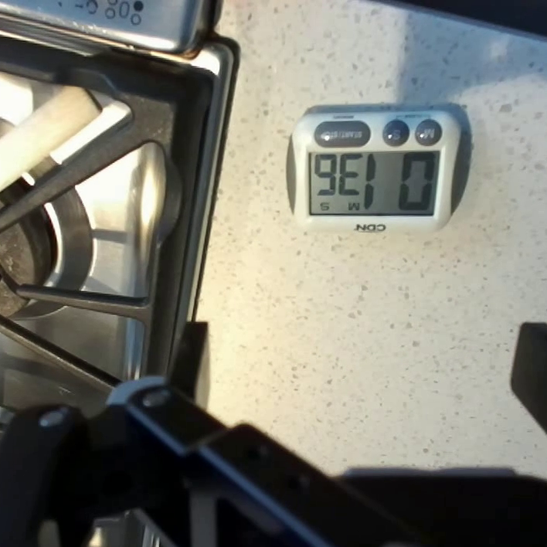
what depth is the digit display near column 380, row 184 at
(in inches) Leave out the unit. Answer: 10.8
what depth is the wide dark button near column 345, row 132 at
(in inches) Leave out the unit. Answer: 10.5
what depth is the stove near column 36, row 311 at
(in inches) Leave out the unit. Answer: 15.1
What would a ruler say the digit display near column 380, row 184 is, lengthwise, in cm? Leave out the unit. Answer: 6.0
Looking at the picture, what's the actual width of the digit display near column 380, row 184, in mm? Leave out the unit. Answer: 31
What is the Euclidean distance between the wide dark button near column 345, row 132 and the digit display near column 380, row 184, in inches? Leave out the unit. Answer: 1.2
